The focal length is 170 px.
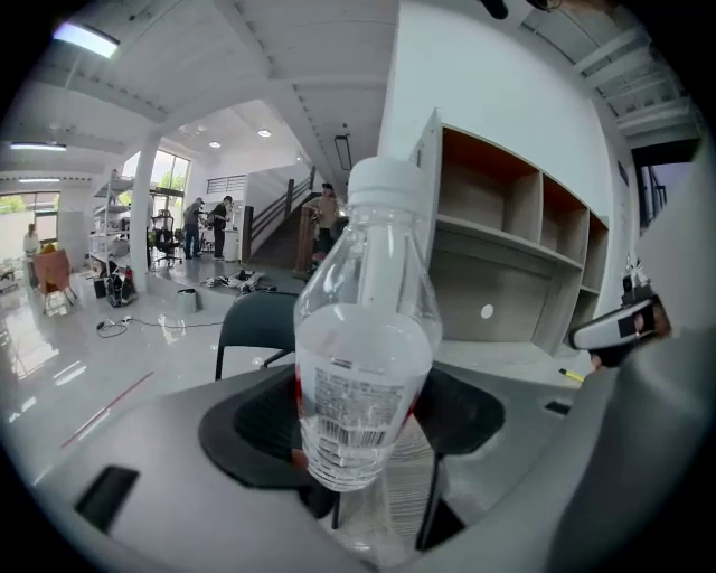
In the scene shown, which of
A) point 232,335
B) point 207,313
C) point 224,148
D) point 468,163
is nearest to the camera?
point 468,163

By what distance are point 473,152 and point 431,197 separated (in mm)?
214

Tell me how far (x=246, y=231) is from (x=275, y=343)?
13.357 feet

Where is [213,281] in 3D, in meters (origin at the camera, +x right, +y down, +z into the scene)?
(-1.881, -0.027, 1.834)

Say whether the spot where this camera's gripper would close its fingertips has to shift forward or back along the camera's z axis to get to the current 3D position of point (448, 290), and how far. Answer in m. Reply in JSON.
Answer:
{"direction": "forward", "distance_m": 0.358}

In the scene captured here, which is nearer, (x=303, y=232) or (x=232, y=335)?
(x=232, y=335)

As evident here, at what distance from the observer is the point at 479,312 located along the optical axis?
48.2 centimetres

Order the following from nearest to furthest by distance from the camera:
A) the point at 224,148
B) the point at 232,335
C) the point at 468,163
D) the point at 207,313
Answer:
1. the point at 468,163
2. the point at 232,335
3. the point at 207,313
4. the point at 224,148

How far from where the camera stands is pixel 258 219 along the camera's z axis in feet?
12.602

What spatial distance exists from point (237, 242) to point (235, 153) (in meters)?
2.515

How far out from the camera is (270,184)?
12.699 feet

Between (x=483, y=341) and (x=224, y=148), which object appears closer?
(x=483, y=341)

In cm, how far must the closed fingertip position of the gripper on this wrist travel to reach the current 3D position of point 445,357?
40.4

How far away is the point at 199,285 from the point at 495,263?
109.70 inches

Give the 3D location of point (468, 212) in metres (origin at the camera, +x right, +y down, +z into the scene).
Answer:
(0.323, -0.206, 0.413)

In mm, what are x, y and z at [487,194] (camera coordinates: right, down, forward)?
(392, -268, 396)

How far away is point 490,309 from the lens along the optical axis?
1.567 ft

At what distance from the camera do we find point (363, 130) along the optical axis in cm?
213.7

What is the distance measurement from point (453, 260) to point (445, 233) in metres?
0.084

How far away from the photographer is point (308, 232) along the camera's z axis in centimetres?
342.9

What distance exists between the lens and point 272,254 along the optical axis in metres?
4.017

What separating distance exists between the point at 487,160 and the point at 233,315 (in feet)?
2.885

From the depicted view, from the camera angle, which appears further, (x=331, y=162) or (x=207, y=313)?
(x=331, y=162)

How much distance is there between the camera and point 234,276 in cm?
208.2

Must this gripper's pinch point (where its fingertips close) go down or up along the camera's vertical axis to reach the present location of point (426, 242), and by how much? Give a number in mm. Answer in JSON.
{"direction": "up", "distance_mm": 134}

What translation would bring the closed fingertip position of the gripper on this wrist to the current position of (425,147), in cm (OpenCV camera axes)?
(15.8, -37.9, 21.1)

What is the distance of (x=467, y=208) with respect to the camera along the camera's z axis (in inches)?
16.18
